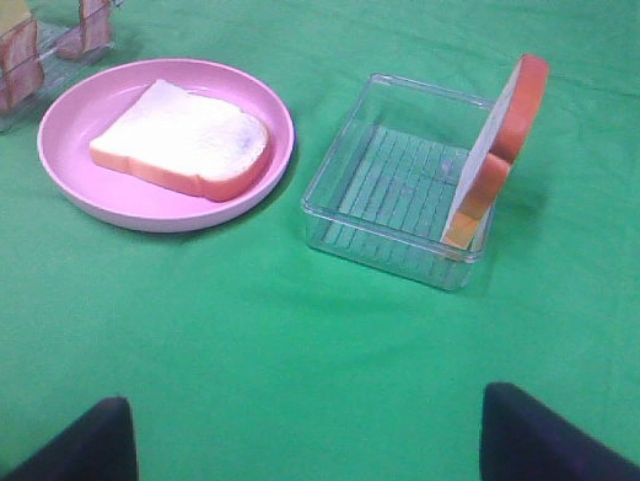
Question: If a caption for this image read 'the slice near 498,147 is on the right, the bread near 186,142 is on the left', would the caption contain an error?
A: no B: yes
Answer: A: no

Question: Which horizontal direction in the image must a gripper holding the bread near 186,142 go to deliver it to the slice near 498,147, right or left?
A: right B: left
Answer: A: right

